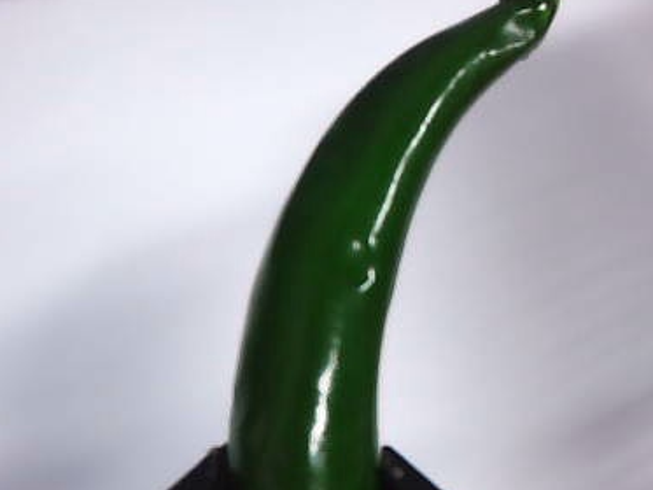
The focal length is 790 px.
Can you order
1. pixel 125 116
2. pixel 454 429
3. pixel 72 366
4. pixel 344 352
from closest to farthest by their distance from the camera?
pixel 344 352 → pixel 72 366 → pixel 454 429 → pixel 125 116

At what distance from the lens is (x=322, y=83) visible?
0.407 m

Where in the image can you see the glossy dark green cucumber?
(335, 314)

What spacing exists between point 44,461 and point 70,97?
16.9 cm

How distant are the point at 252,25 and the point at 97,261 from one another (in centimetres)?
15.2

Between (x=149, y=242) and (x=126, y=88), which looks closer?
(x=149, y=242)

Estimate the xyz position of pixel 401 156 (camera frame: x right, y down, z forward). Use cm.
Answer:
(1.2, -1.4, 12.5)

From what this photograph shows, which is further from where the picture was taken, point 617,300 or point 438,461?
point 617,300

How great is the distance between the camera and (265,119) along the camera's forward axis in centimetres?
39.0

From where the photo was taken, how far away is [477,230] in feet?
1.241

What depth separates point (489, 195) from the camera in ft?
1.277

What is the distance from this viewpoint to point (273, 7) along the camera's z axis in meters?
0.420

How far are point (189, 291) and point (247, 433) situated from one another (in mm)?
233

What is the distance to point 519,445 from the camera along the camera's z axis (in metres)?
0.335

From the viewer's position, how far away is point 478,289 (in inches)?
14.32

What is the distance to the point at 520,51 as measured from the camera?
0.468ft

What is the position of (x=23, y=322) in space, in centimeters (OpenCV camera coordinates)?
(-12.2, 3.1, 31.6)

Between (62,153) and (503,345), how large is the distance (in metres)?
0.215
